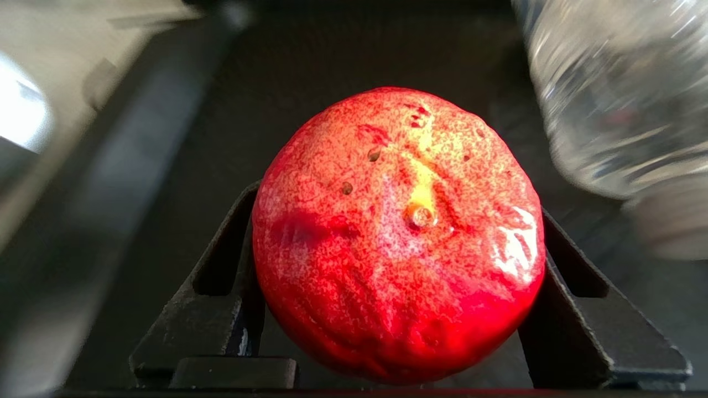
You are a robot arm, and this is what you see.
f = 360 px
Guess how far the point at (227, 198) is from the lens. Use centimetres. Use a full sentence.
The camera sees the point at (227, 198) at a depth of 22.6 centimetres.

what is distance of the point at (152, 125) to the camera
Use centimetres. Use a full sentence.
Seen from the camera, the point at (152, 125) lies at a depth of 24.4 centimetres.

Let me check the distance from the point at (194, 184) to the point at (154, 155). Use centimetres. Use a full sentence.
In the real scene, the point at (194, 184) and the point at (154, 155) are separated by 3.7 centimetres, point to point.

